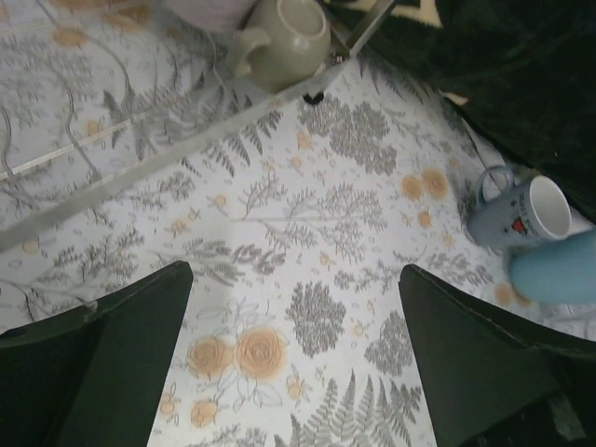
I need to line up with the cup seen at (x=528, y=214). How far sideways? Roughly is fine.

Right 24cm

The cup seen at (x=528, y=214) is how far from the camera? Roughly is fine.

36cm

